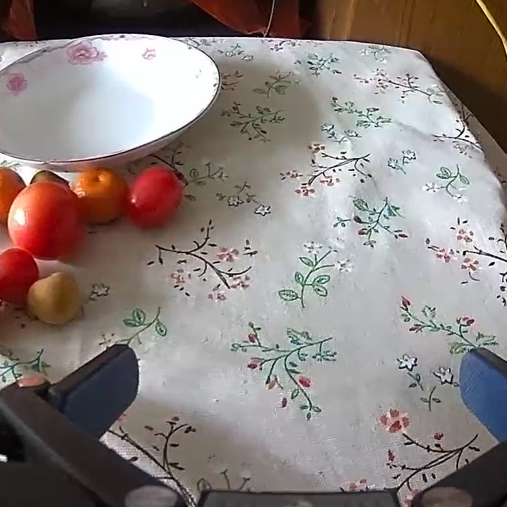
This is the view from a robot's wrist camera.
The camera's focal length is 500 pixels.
Q1. Tell me the move, in the camera's own directions (left/right, up/down, forward/back), that brings the large tomato at pixel column 44, row 215 to where the small red tomato at pixel column 156, row 194 is. Use millimetres.
A1. right by 50 mm, then up by 12 mm, then forward by 38 mm

Q2. Do you think the small red tomato at pixel column 156, row 194 is narrow enough for the gripper fingers if they open to 70 mm? Write 1 for yes and 0 for no.
A2. 1

